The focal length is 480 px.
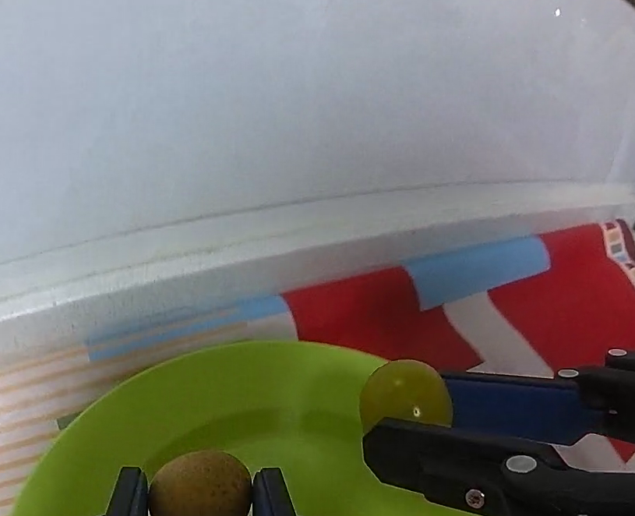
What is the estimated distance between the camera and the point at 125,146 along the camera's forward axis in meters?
0.184

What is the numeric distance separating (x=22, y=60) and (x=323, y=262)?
180 mm

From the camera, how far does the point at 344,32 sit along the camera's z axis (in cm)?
20.9

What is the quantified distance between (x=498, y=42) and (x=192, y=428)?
0.276 m

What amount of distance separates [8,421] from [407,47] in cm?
26.4

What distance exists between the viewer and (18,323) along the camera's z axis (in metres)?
0.181

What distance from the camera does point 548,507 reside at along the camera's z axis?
0.237 ft

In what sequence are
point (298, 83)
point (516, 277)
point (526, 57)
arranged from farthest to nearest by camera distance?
1. point (516, 277)
2. point (526, 57)
3. point (298, 83)

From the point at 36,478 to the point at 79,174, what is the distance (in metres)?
0.124

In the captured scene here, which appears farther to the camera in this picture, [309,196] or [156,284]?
[309,196]

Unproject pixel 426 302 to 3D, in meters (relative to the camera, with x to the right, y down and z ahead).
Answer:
(0.068, 0.025, 0.290)

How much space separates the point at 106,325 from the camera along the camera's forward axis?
0.207 metres

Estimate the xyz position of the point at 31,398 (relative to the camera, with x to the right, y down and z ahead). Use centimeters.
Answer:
(-12.5, 5.9, 17.6)

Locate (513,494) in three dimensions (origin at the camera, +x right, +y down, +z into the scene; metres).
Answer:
(0.040, 0.042, 0.079)

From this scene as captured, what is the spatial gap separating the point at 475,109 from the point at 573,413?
0.214 metres

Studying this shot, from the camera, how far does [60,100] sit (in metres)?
0.158

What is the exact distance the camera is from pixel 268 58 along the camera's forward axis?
0.197 meters

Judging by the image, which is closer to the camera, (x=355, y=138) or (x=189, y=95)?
(x=189, y=95)

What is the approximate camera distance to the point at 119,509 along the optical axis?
0.264 feet

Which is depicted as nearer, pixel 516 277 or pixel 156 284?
pixel 156 284

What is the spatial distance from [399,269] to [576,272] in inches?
7.48

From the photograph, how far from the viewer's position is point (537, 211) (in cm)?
36.7

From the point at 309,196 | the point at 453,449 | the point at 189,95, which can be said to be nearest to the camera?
the point at 453,449
